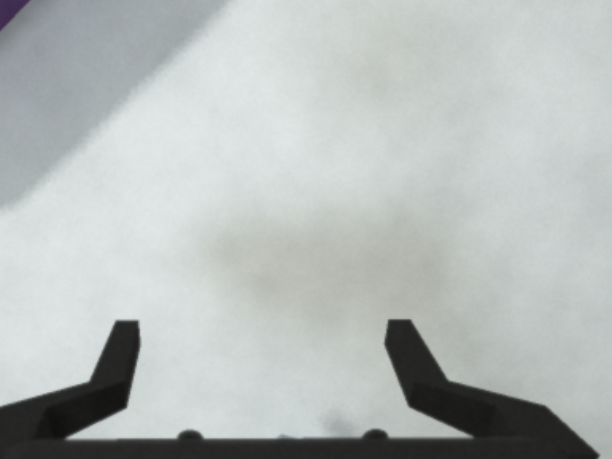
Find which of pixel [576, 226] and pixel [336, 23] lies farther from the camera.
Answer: pixel [576, 226]
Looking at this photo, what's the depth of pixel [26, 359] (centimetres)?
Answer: 25.2
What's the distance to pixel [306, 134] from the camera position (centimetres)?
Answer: 23.9
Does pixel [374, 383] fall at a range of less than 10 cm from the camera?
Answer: No.
